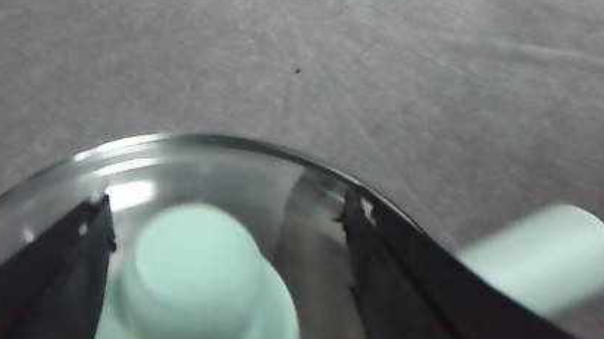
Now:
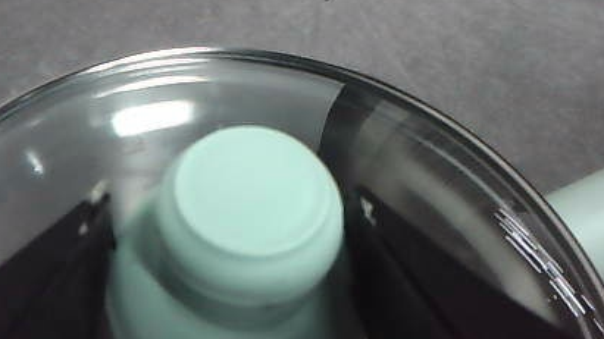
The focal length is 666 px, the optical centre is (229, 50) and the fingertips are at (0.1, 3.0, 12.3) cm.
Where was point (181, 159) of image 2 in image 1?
[141, 235]
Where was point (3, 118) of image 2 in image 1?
[3, 201]
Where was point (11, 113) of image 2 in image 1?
[9, 197]
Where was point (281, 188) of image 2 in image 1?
[217, 250]
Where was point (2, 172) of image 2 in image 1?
[3, 245]
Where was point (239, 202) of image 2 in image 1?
[186, 261]
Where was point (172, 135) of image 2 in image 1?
[143, 211]
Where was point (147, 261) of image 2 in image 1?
[121, 317]
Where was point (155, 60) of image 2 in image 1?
[131, 147]
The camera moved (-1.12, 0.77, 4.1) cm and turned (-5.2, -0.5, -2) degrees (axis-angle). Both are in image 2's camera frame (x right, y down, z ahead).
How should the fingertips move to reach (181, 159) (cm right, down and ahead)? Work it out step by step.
In image 1: (141, 235)
Lens distortion: small
Corrected for the turn = (141, 235) rotated by (5.2, 0.5, 2) degrees = (143, 168)
Shift in x = 143 - 181 = -38 px
Pixels from centre = 143 - 229 = -86 px
Depth = (focal length × move right - pixels from centre × move ahead) / shift = (666 × (-1.12) - (-86) × 4.1) / (-38) = (-745.92 - (-352.6)) / (-38) = -393.32 / (-38) = 10.4 cm
Right of the camera = (x - centre x) × depth / focal length = (181 - 229) × 10.4 / 666 = -0.7 cm
Down from the camera = (y - centre y) × depth / focal length = (159 - 50) × 10.4 / 666 = 1.7 cm
Offset = (right, down, depth) - fingertips = (-0.7, 1.7, 10.4) - (0.1, 3.0, 12.3) = (-0.8, -1.3, -1.9) cm
If I closed now, would that point be between the fingertips? no
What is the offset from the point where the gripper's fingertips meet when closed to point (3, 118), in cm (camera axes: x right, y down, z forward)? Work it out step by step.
In image 1: (3, 201)
Lens distortion: small, but the point shifts too little to triangulate reliably
Estimated depth ≈ 17.0 cm
Right of the camera = (x - centre x) × depth / focal length = (3 - 229) × 17.0 / 666 = -5.8 cm
Down from the camera = (y - centre y) × depth / focal length = (118 - 50) × 17.0 / 666 = 1.7 cm
Offset = (right, down, depth) - fingertips = (-5.8, 1.7, 17.0) - (0.1, 3.0, 12.3) = (-5.9, -1.3, 4.7) cm
If I closed now, would that point be between the fingertips? no
